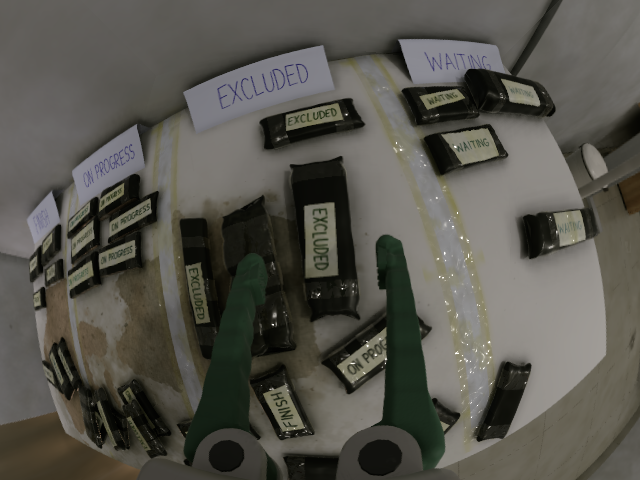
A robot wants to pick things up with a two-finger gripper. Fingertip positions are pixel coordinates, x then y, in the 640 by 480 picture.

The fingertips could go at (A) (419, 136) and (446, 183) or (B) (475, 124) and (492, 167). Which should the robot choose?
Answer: B

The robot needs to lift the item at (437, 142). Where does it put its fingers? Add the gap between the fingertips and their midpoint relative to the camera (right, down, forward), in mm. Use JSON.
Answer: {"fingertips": [[453, 127], [480, 174]], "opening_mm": 72, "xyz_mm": [186, -114, 254]}

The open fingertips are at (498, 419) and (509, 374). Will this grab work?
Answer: No

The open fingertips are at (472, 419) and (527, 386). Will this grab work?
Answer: Yes

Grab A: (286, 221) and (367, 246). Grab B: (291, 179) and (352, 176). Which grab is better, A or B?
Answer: A

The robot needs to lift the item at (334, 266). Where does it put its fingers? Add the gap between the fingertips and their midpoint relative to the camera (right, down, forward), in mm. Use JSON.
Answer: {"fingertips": [[290, 243], [362, 233]], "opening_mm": 74, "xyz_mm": [6, -1, 244]}

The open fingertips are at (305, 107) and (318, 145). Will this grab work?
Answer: Yes

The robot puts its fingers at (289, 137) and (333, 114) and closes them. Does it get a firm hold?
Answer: No

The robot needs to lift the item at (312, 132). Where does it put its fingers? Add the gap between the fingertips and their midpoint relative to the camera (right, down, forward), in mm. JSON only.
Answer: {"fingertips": [[309, 102], [313, 151]], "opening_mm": 81, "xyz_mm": [-11, -142, 278]}

